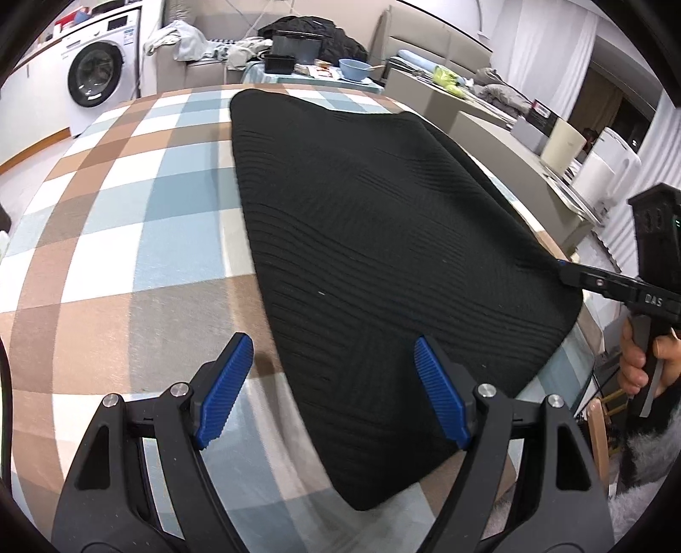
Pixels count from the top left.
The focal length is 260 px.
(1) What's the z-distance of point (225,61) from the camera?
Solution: That's 122.5 cm.
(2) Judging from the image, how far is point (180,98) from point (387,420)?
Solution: approx 59.8 cm
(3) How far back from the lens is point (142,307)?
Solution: 13.4 cm or so.
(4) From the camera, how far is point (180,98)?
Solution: Approximately 37.9 cm.
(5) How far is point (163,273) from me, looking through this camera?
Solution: The depth is 15.2 cm.
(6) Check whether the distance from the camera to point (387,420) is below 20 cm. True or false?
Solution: true
